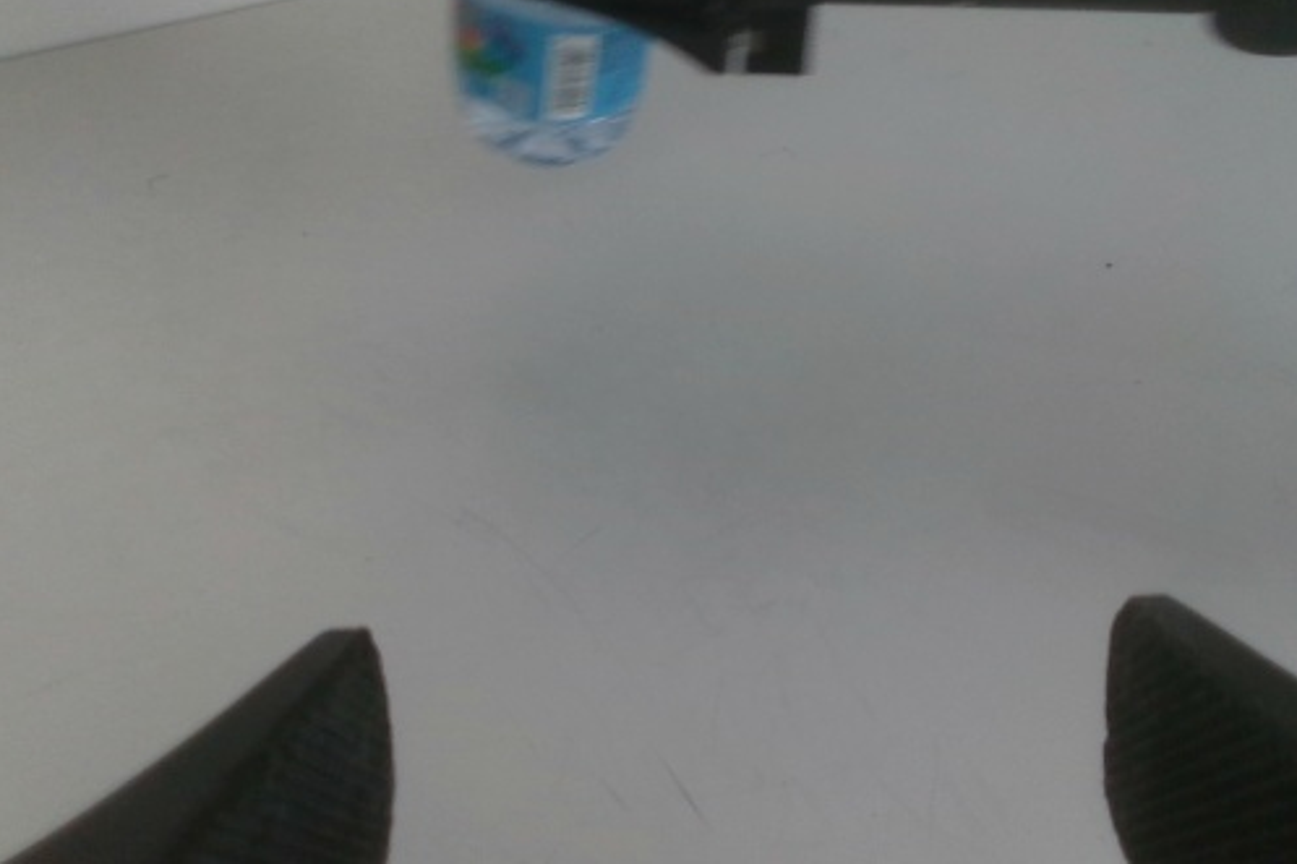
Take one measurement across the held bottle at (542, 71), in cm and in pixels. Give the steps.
Actual span ~ 6.4 cm
Edges: (454, 3), (621, 132)
Span in pixels = sqrt((621 - 454)**2 + (132 - 3)**2) = 211 px
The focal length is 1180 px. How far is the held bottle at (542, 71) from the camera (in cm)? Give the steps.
Distance from the camera = focal length * actual span / span in pixels = 1180 * 6.4 / 211 = 35.8 cm
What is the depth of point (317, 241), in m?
0.50
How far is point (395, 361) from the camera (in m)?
0.46
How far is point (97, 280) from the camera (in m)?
0.48
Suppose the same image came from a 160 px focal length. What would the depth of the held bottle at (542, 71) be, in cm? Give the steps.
Distance from the camera = focal length * actual span / span in pixels = 160 * 6.4 / 211 = 4.9 cm
